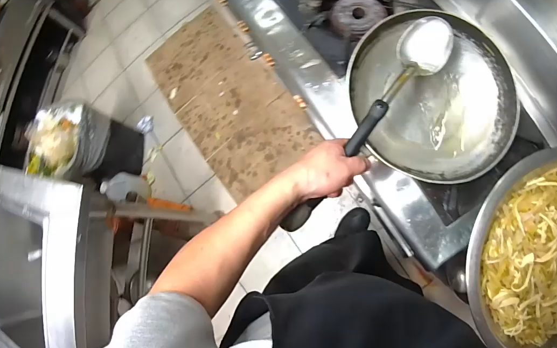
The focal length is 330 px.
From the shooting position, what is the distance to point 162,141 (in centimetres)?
158.8

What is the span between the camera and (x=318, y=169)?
41.4cm

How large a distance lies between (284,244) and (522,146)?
1.030 meters

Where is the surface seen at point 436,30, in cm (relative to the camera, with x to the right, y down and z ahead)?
(22.8, -23.0, 43.4)

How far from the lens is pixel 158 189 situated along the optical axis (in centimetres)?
155.8

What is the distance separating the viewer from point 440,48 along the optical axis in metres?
0.444

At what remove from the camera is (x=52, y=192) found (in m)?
0.651

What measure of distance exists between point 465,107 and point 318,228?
0.922 metres

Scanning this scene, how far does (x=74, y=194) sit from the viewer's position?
629mm

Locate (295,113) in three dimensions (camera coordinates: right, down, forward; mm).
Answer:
(71, -270, 1473)

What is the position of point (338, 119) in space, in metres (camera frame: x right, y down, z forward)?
(0.114, -0.109, 0.640)

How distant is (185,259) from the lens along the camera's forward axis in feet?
1.174

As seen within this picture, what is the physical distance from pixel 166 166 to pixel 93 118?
47.5 centimetres

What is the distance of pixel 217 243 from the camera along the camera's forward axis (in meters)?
0.365

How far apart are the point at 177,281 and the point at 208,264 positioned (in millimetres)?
41

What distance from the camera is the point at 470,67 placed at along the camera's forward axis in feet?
1.605

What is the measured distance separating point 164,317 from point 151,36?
1811mm
